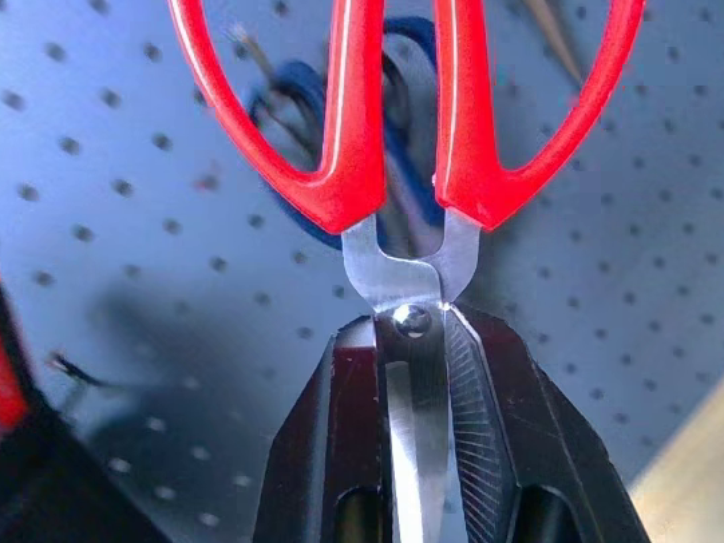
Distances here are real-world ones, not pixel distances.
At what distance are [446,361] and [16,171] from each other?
0.20 m

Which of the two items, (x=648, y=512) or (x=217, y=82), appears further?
(x=648, y=512)

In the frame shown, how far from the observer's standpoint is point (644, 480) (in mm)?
285

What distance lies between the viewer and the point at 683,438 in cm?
28.5

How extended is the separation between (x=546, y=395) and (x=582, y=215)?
224 mm

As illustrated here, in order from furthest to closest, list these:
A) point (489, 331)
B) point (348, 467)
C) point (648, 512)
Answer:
point (648, 512) > point (489, 331) > point (348, 467)

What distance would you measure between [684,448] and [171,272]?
0.28m

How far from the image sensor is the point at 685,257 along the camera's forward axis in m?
0.29

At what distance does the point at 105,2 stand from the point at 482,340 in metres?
0.21

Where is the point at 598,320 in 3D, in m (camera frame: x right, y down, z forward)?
(0.130, 0.027, 0.288)

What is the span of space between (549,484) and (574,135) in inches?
2.60

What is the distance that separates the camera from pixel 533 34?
0.25 meters

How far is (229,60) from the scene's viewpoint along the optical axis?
0.22 meters

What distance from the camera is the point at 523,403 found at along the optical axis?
0.07m

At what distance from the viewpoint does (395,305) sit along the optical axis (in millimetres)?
98

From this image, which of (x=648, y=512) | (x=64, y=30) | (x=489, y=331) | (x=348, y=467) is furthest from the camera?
(x=648, y=512)

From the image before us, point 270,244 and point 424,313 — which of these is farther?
point 270,244

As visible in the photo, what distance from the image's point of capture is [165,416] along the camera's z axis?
24.8cm

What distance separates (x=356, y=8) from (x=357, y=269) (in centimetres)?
4.5

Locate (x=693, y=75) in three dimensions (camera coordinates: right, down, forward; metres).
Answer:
(0.171, -0.101, 0.269)

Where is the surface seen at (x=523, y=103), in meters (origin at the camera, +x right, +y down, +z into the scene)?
(0.077, -0.080, 0.250)

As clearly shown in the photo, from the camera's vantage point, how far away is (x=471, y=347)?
3.24 inches
